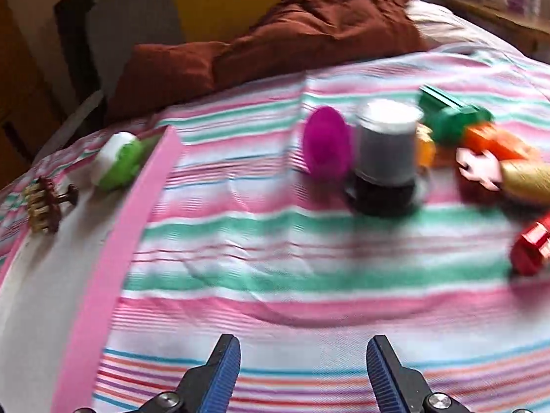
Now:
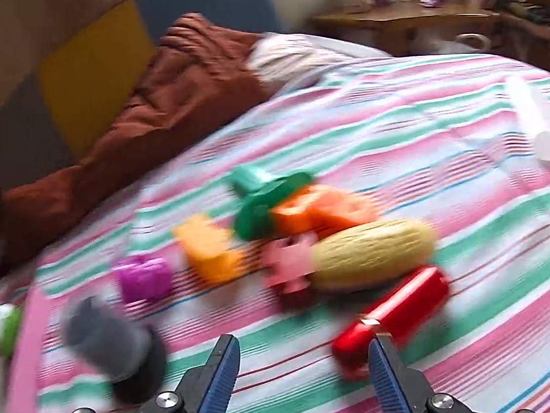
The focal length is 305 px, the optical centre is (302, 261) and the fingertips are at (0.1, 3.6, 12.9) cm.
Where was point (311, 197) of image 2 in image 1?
[496, 131]
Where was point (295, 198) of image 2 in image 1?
[482, 127]
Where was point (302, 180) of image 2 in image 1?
[486, 116]
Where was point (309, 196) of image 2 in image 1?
[492, 130]
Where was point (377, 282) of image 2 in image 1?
[544, 204]
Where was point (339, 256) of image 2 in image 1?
[526, 176]
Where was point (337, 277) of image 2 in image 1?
[520, 190]
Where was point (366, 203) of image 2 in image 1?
[535, 152]
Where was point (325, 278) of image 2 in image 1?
[510, 188]
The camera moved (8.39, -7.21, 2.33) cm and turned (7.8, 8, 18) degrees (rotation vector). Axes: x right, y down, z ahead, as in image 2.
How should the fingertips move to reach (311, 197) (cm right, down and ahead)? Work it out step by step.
In image 1: (496, 131)
Lens distortion: too large to triangulate
Depth by eye: about 19.6 cm
Right of the camera = (x - centre x) * depth / focal length = (311 - 302) * 19.6 / 305 = 0.6 cm
Down from the camera = (y - centre y) * depth / focal length = (197 - 261) * 19.6 / 305 = -4.1 cm
Offset = (right, down, depth) - fingertips = (0.6, -4.1, 19.6) - (0.1, 3.6, 12.9) = (0.5, -7.7, 6.7) cm
Would the fingertips close on that exact spot? no
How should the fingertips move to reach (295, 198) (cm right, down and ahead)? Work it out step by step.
In image 1: (482, 127)
Lens distortion: too large to triangulate
Depth by eye: about 19.9 cm
Right of the camera = (x - centre x) * depth / focal length = (295 - 302) * 19.9 / 305 = -0.5 cm
Down from the camera = (y - centre y) * depth / focal length = (198 - 261) * 19.9 / 305 = -4.1 cm
Offset = (right, down, depth) - fingertips = (-0.5, -4.1, 19.9) - (0.1, 3.6, 12.9) = (-0.6, -7.7, 7.0) cm
Would the fingertips close on that exact spot? no
